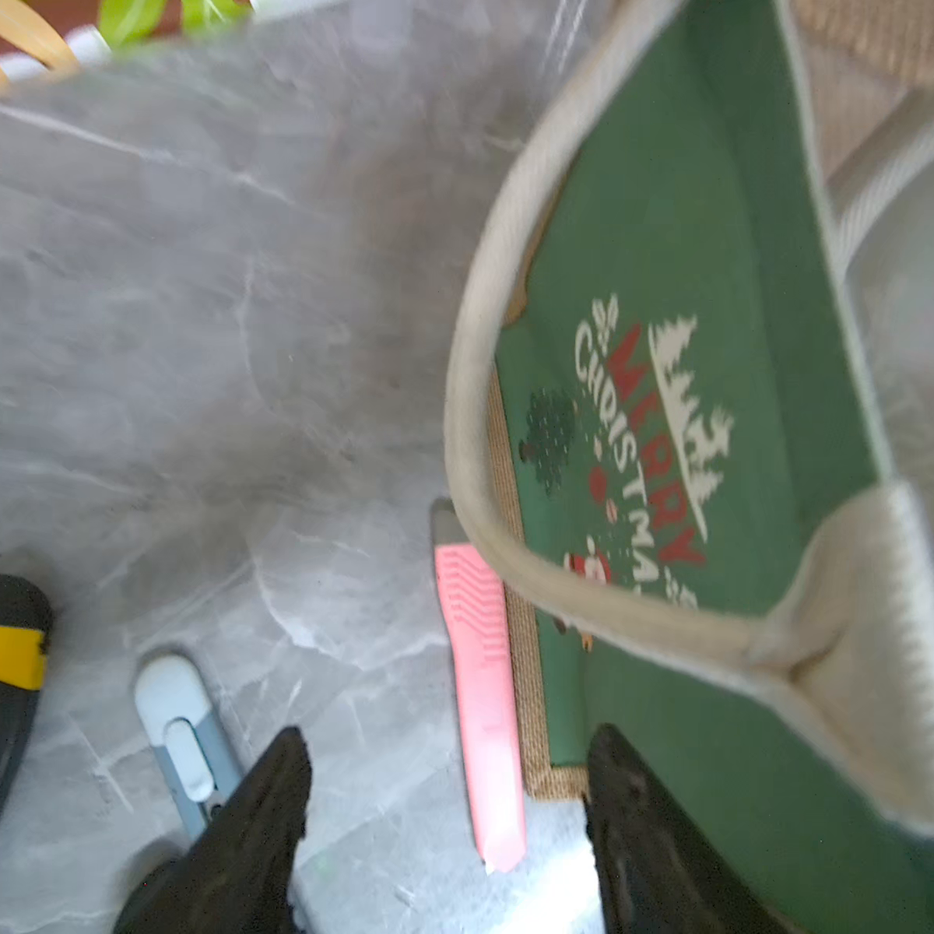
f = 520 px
Query: If the small grey-blue cutter near (184, 727) and the slim pink cutter near (482, 712) were packed in a box in reverse order from how the photo shows them, which side would the slim pink cutter near (482, 712) be on, left or right?
Result: left
Query: Which border of the image, left or right, is nearer to the small grey-blue cutter near (184, 727)?
Result: left
